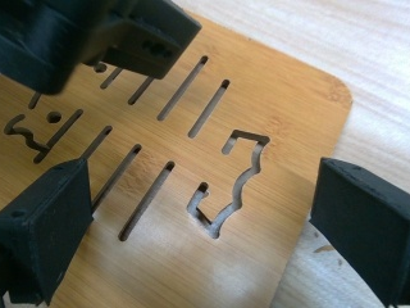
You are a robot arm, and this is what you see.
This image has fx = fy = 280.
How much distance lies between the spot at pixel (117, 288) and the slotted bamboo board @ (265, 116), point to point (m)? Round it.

0.09 m.

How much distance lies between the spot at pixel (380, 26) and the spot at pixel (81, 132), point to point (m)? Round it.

0.16 m.

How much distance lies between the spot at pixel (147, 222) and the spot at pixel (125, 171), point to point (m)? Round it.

0.02 m.

